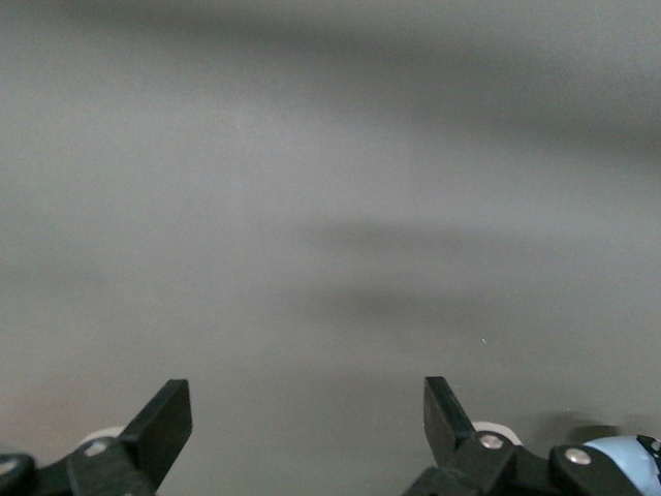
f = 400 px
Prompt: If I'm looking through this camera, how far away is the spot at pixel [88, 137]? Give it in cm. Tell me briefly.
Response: 47.4 centimetres, roughly.

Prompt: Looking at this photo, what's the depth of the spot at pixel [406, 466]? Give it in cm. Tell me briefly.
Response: Somewhere near 59.3 centimetres.

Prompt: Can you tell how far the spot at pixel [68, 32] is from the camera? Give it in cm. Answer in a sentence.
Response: The depth is 44.8 centimetres.

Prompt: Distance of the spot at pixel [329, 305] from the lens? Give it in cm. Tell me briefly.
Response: 53.1 centimetres, roughly.

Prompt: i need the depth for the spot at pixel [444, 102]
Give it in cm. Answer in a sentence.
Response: The spot at pixel [444, 102] sits about 47.7 centimetres away.

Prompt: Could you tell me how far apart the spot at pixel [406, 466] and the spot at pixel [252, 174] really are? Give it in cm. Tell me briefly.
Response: Approximately 47.6 centimetres.

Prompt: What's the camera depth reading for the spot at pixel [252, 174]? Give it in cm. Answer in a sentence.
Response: I'd estimate 48.9 centimetres.

